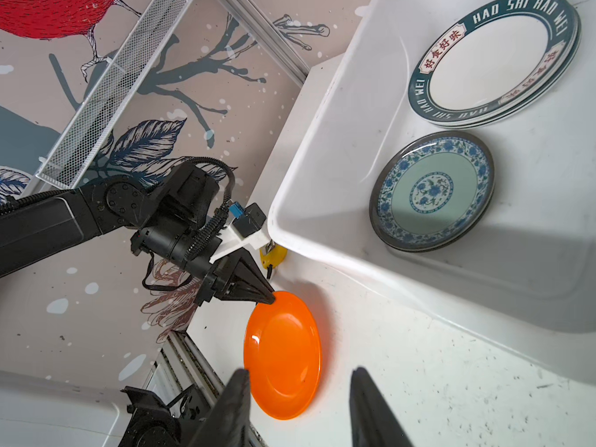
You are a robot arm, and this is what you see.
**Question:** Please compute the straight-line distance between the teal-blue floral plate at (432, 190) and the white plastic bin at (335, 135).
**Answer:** Somewhere around 13.7 cm.

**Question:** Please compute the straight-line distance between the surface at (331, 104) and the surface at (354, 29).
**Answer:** Somewhere around 40.2 cm.

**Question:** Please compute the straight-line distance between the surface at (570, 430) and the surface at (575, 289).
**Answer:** Somewhere around 9.8 cm.

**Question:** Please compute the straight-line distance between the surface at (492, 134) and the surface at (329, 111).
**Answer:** Somewhere around 19.4 cm.

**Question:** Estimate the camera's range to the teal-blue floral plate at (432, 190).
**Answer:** Somewhere near 36.6 cm.

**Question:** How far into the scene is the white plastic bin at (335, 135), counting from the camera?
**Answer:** Around 37.7 cm.

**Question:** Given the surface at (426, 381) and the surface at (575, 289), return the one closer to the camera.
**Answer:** The surface at (575, 289) is closer.

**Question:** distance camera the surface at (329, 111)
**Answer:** That's 36.7 cm.

